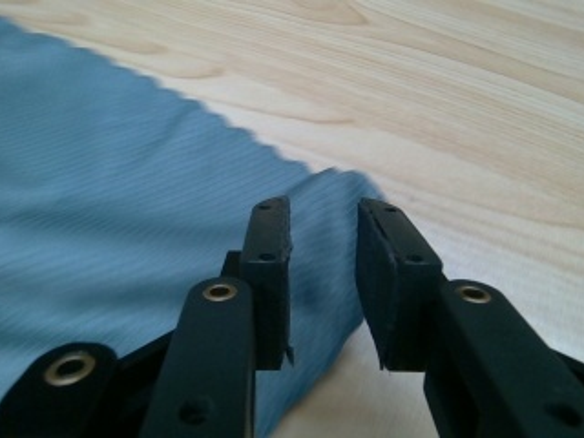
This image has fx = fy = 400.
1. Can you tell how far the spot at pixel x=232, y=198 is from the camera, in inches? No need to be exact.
6 inches
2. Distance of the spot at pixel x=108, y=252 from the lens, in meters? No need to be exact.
0.13 meters
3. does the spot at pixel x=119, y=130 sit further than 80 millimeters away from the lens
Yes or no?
Yes
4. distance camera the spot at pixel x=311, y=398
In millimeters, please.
115 millimeters
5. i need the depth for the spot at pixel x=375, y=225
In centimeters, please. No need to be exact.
9 centimeters
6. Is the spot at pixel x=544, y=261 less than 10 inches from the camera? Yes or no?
Yes
